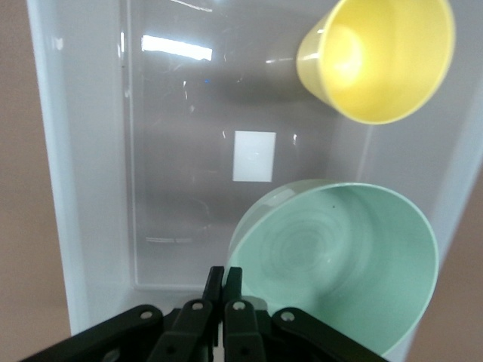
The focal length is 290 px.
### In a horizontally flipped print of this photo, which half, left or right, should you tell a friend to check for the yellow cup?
left

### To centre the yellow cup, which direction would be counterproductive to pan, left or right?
left

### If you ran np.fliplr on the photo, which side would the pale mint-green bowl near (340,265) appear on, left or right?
left

